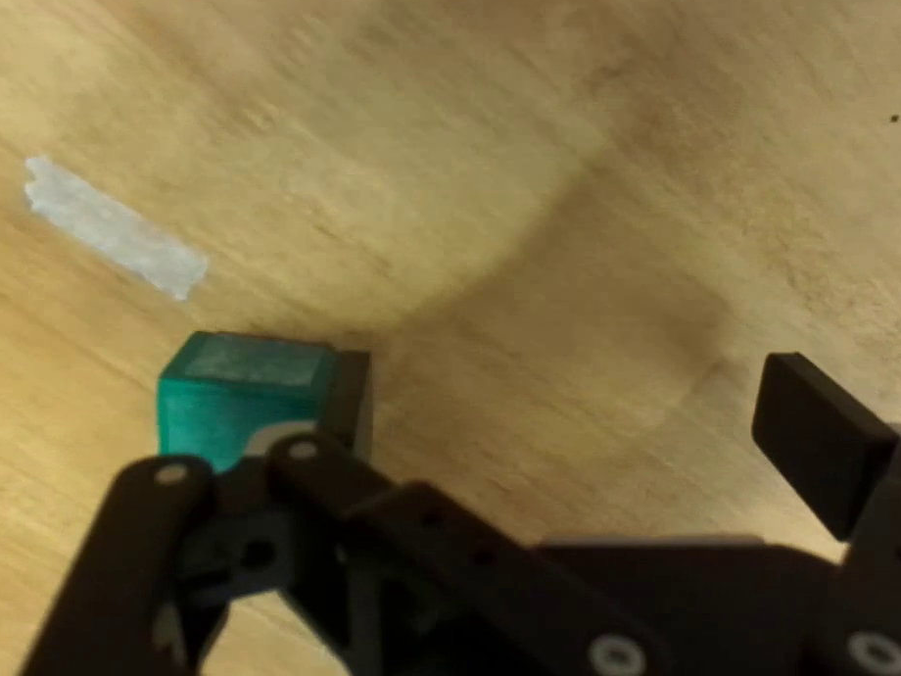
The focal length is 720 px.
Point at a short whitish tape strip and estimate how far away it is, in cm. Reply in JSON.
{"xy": [115, 228], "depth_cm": 15.6}
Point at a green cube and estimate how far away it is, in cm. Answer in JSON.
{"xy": [226, 406], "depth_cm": 14.3}
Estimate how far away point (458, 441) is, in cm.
17.6
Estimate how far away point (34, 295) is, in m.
0.163
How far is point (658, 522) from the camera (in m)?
0.185
